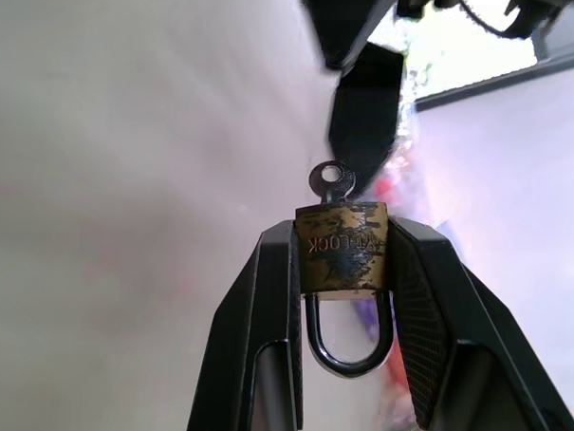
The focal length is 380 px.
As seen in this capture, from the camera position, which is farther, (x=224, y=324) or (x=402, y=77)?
(x=402, y=77)

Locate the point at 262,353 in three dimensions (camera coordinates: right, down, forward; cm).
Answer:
(-0.4, 2.2, 6.0)

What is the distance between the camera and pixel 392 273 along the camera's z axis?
0.289ft

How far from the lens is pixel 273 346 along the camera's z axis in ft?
0.200

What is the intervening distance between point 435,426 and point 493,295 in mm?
25

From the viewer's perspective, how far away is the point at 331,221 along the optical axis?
0.299 ft

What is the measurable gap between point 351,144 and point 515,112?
87.9 cm

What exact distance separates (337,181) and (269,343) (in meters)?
0.056

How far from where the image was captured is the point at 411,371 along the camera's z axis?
74 millimetres

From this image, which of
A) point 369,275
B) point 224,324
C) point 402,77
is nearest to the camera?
point 224,324

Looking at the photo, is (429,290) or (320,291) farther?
(320,291)

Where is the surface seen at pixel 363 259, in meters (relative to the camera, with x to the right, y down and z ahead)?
(0.018, 0.010, 0.088)

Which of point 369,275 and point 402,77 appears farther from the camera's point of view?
point 402,77

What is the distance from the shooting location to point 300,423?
7.7cm

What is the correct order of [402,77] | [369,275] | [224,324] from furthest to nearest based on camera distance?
[402,77]
[369,275]
[224,324]

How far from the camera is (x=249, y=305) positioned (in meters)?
0.066

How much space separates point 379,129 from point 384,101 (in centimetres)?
1.1

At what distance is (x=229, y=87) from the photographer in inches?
11.68

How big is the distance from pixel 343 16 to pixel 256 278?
0.077m

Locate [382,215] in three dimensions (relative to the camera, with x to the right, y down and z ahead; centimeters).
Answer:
(2.4, 0.0, 9.2)

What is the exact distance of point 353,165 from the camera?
125 millimetres

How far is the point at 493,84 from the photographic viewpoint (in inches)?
34.31

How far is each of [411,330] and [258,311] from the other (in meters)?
0.031
